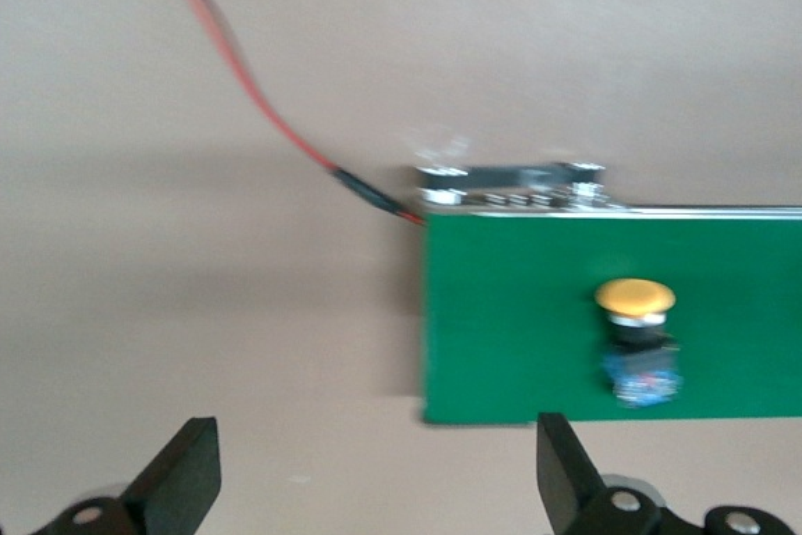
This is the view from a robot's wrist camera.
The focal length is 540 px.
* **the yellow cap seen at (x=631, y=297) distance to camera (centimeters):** 34
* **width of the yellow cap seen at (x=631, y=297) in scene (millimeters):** 24
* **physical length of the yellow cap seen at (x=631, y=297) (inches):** 2
